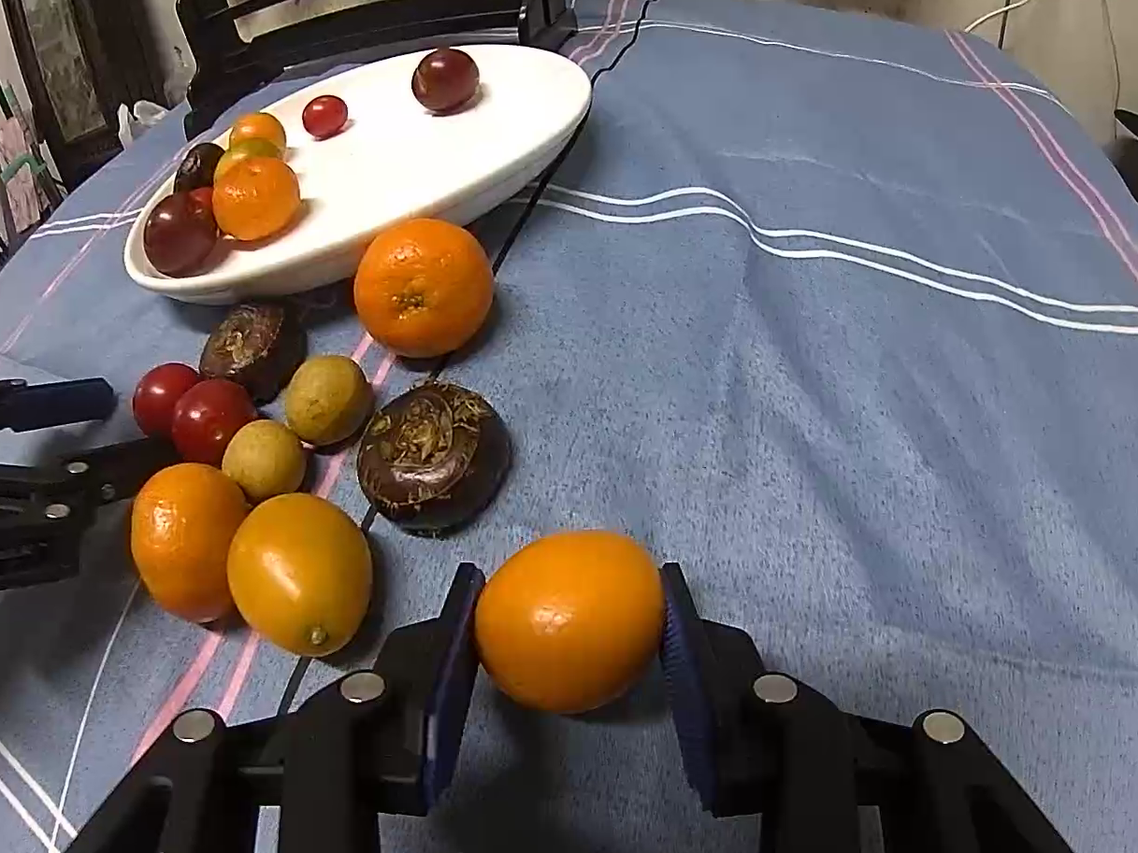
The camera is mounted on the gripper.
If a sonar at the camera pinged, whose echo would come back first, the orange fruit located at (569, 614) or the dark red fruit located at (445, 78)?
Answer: the orange fruit
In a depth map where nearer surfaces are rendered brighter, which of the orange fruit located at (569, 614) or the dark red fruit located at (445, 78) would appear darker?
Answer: the dark red fruit
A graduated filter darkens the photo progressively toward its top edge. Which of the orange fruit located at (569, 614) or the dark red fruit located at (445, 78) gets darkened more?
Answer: the dark red fruit
